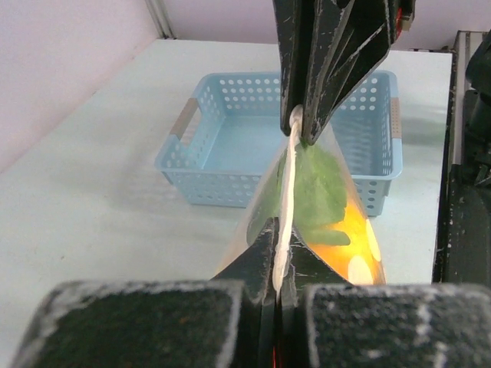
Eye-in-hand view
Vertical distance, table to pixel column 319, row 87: 24.9 cm
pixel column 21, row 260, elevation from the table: 0.0 cm
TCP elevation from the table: 22.7 cm
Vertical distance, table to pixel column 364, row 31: 26.0 cm
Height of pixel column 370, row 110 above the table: 1.9 cm
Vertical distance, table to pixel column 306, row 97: 24.4 cm
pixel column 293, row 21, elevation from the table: 27.8 cm
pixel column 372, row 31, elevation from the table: 26.0 cm
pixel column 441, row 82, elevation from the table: 0.0 cm
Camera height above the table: 35.2 cm
